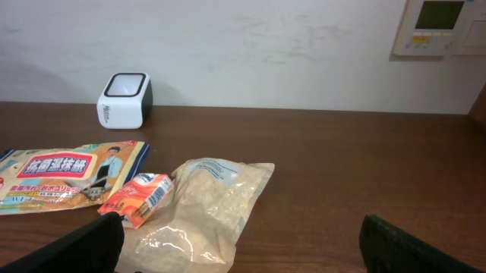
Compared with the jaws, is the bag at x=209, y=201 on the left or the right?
Going by the photo, left.
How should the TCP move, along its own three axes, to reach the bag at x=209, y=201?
The hand-frame displacement from the fingertips to the bag at x=209, y=201 is 0.041 m to the left, 0.131 m down and 0.173 m forward.
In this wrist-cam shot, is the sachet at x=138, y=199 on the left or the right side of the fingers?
Left, I think.
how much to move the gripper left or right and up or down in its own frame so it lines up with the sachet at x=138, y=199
The gripper should go 0.118 m to the left and 0.111 m down.
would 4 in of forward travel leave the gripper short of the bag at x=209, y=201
yes
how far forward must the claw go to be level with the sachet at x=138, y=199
Something like 0.152 m.
